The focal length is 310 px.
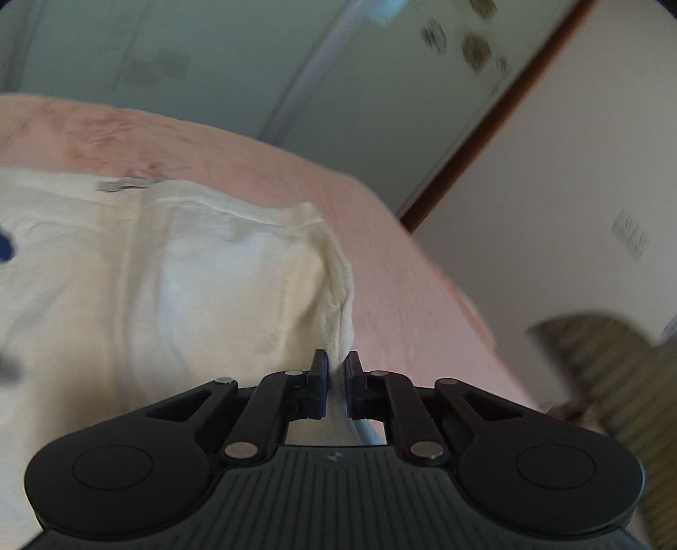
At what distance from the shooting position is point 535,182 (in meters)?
1.075

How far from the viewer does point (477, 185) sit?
1.268 metres

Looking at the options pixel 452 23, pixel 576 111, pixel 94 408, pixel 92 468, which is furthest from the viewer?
pixel 576 111

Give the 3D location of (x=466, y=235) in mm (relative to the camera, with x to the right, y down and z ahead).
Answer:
(569, -219, 1310)

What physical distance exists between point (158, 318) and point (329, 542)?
130mm

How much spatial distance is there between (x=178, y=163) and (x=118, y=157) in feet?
0.223

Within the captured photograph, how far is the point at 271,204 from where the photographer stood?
1.112 feet

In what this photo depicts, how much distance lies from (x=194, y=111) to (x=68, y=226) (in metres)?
0.698

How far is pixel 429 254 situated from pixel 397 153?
0.505 meters

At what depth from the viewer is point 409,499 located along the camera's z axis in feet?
0.135

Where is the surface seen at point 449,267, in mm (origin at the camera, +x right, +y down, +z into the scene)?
(504, -81, 1363)

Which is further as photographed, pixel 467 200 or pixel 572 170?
pixel 467 200

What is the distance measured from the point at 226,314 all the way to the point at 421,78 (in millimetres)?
1126

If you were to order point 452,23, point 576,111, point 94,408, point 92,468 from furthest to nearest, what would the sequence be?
1. point 576,111
2. point 452,23
3. point 94,408
4. point 92,468

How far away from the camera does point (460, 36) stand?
0.816 m

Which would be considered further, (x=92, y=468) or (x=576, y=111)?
(x=576, y=111)

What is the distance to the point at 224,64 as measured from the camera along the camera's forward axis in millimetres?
629

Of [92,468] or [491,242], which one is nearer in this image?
[92,468]

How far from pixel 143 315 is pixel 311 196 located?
0.318 meters

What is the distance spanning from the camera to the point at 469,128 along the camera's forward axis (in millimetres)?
1199

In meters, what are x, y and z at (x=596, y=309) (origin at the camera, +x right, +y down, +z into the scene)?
(0.948, 0.087, 0.872)

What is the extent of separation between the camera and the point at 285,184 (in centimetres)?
39.6

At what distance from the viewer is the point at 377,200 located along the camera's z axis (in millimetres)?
560
